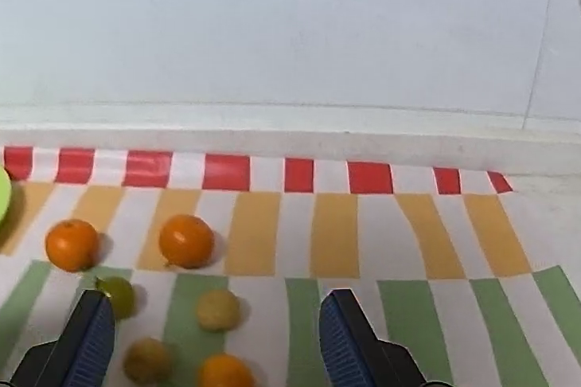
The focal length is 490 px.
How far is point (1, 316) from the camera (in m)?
0.311
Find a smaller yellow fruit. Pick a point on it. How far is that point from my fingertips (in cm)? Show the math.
Where the fingertips would meet: pixel (221, 303), depth ≈ 12.9 cm
Smaller yellow fruit: pixel (150, 363), depth ≈ 26.0 cm
Ahead = object depth − fingertip depth = 26.0 − 12.9 = 13.1 cm
Right of the fingertips ≈ -3.9 cm
Down from the fingertips ≈ 7.4 cm
Straight-line distance = √(ahead² + right² + down²) = √(13.1² + (-3.9)² + 7.4²) = 15.5 cm
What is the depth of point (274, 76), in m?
0.440
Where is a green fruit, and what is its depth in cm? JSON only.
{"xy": [122, 291], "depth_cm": 30.9}
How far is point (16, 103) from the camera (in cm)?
47.2
